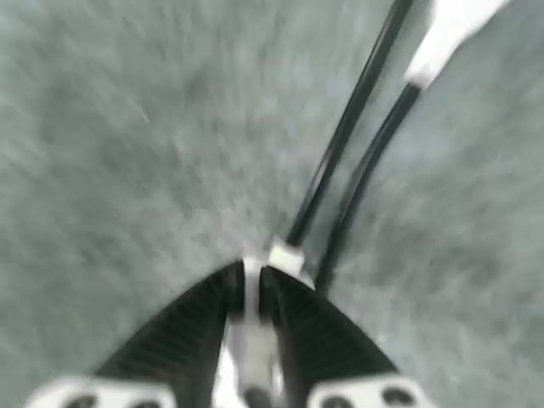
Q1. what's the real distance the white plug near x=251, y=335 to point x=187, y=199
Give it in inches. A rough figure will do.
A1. Estimated: 2 inches.

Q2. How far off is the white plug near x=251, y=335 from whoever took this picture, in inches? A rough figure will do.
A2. The depth is 5 inches.

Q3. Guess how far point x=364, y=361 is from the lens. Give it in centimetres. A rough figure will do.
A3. 8 centimetres.

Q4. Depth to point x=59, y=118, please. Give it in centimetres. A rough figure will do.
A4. The camera is 13 centimetres from point x=59, y=118.

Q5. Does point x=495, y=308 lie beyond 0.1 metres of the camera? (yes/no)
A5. Yes

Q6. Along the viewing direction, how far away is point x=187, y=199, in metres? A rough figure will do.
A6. Estimated at 0.14 metres.

